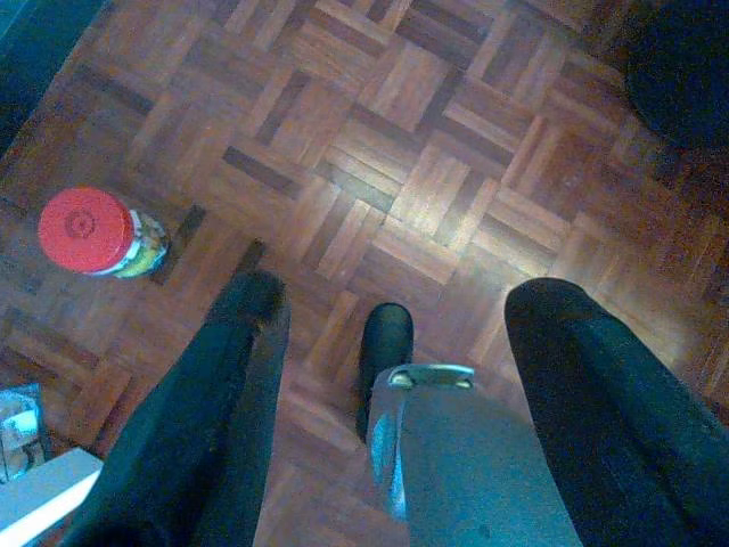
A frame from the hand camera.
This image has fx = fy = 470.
- Does the surface at (351, 450) lie beyond 300 millimeters of the camera? Write 1 for yes and 0 for no.
= 1
- How far off is the surface at (698, 369) from the red-lidded jar located at (100, 234)? I need it in mm. Just the number.
= 840
- Looking at this photo, what's the depth of the red-lidded jar located at (100, 234)? I need it in mm. Just the number.
= 545
- What's the as-the-crow-flies distance from the surface at (658, 391) to the surface at (481, 192)? I need it in mm. Just the number.
= 651
